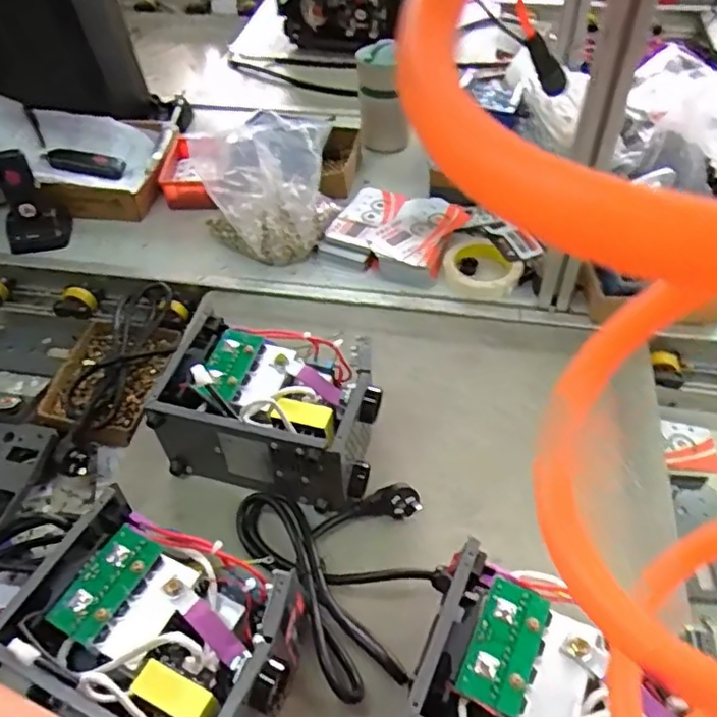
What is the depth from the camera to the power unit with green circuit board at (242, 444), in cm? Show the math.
Edge pixels: (144, 410), (369, 466)
Actual size across the line of sight ≈ 25.2 cm
Size in pixels = √((369 - 144)² + (466 - 410)²) = 232 px
Focal length ≈ 640 px
Depth = focal length · actual size / size in pixels = 640 · 25.2 / 232 = 69.5 cm
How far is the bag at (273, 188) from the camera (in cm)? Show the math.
Edge pixels: (270, 111), (270, 265)
Actual size across the line of sight ≈ 22.2 cm
Size in pixels = 265 - 111 = 154 px
Depth = focal length · actual size / size in pixels = 640 · 22.2 / 154 = 92.3 cm
